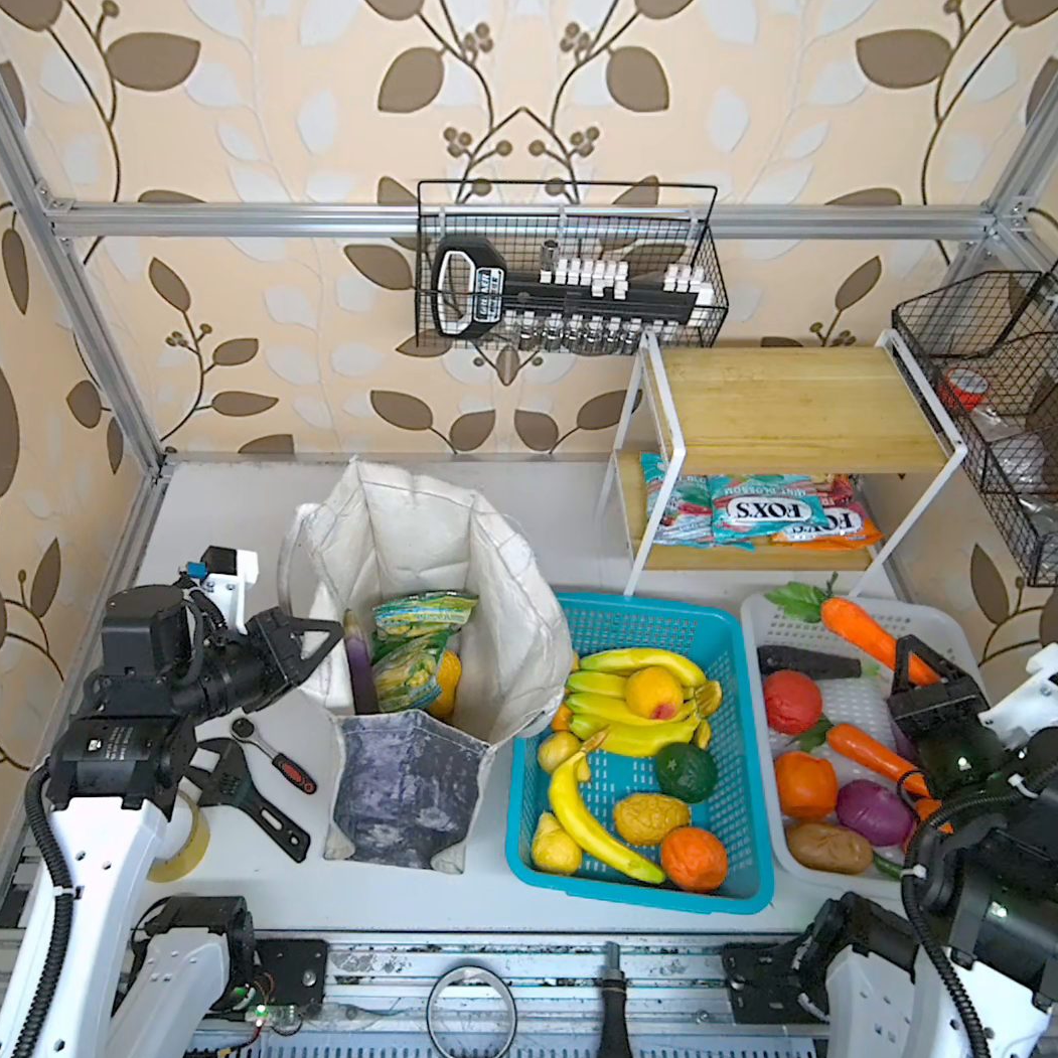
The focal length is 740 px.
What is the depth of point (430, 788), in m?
0.709
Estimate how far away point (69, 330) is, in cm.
104.0
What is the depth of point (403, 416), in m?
1.202
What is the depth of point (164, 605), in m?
0.554
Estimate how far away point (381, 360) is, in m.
1.117
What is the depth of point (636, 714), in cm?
87.9
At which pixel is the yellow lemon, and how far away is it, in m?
(561, 745), 0.860 m
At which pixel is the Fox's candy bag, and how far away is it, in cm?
(755, 511), 88.2 cm
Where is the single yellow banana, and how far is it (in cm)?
(563, 790), 80.5 cm
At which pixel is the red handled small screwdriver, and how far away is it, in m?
(281, 762), 0.893 m
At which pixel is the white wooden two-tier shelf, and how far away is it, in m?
(730, 460), 0.762 m
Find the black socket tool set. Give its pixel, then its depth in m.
(580, 302), 0.843 m
